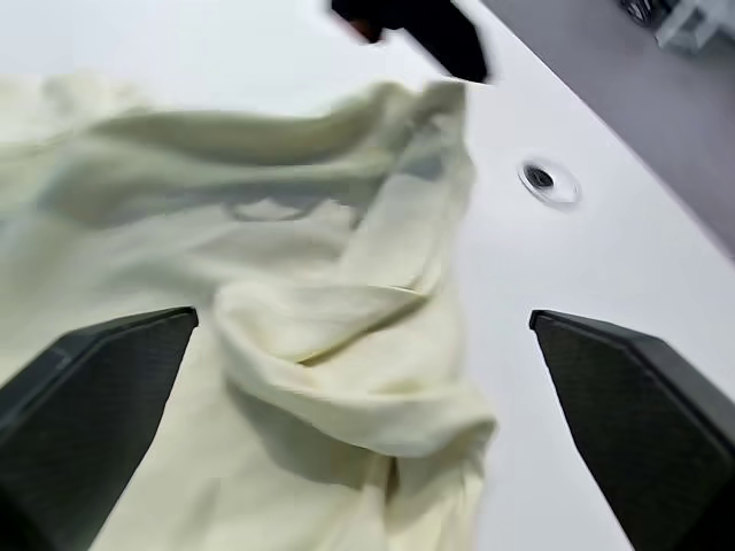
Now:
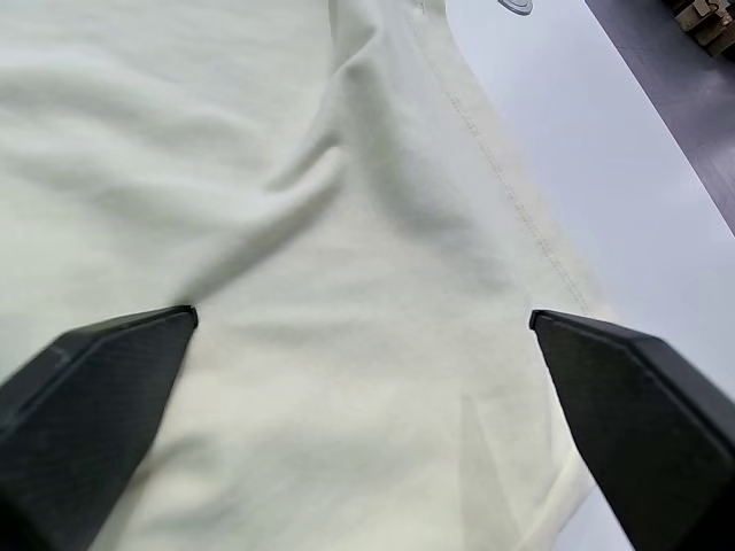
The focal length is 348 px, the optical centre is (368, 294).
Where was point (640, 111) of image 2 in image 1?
[694, 293]
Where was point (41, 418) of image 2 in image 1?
on the gripper
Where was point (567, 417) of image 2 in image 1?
on the gripper
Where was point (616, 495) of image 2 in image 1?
on the gripper
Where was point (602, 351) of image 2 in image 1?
on the gripper
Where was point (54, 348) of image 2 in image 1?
on the gripper
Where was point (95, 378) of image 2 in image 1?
on the gripper
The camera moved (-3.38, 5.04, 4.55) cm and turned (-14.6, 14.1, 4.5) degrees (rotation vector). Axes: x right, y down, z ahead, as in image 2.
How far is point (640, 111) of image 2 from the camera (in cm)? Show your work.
Match in image 1: (694, 293)
Lens distortion: small
Without the rotation = (694, 293) rotated by (14.6, -14.1, -4.5) degrees = (566, 190)
Disparity in y = 190 - 111 = 79 px
Pixels from centre = 190 - 294 = -104 px
Depth = (focal length * move down - pixels from centre * move ahead) / disparity = (348 * 5.04 - (-104) * 4.55) / 79 = (1753.92 - (-473.2)) / 79 = 2227.12 / 79 = 28.2 cm
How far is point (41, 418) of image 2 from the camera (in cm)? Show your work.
Match in image 1: it moves with the camera, so can't triangulate
Depth by eye ≈ 5.2 cm
